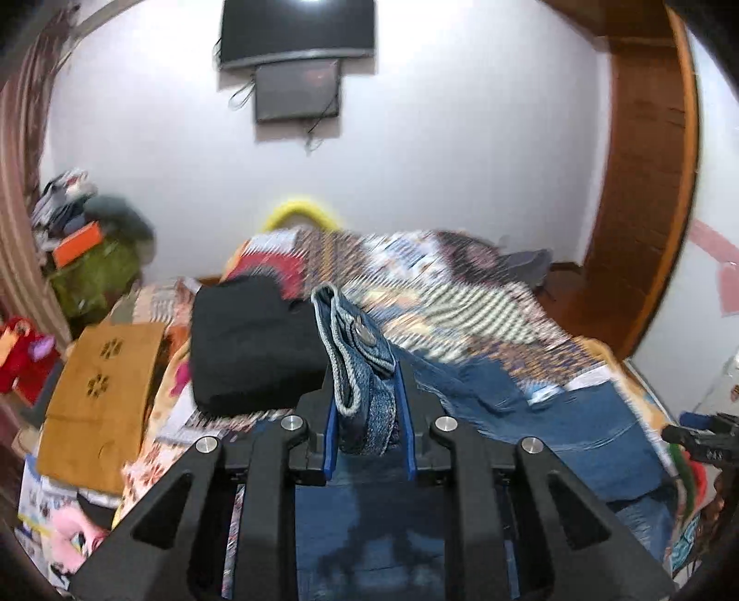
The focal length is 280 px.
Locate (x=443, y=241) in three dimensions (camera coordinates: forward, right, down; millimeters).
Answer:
(762, 202, -156)

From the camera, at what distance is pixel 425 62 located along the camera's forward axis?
3.311 ft

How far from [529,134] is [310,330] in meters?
1.688

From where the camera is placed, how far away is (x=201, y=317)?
38.6 cm

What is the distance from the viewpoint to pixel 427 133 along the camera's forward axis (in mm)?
1231

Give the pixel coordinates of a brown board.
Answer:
[106,397]

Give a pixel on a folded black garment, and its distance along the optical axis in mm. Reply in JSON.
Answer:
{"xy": [253, 346], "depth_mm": 345}

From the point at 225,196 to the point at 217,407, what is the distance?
4.005ft

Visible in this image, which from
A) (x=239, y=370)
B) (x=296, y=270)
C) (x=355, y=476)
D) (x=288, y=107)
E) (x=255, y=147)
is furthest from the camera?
(x=255, y=147)

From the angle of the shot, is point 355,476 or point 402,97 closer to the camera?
point 355,476

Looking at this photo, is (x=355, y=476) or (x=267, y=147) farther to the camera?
(x=267, y=147)

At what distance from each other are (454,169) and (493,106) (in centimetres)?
44.9

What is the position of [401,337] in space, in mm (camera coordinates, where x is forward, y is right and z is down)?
(440, 49, 61)

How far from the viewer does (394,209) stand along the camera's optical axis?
1.439 m

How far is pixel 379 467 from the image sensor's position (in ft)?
0.889

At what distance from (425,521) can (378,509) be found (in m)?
0.049

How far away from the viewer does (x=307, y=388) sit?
0.342 meters

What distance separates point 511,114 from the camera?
1203 millimetres

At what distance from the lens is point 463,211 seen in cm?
151.0
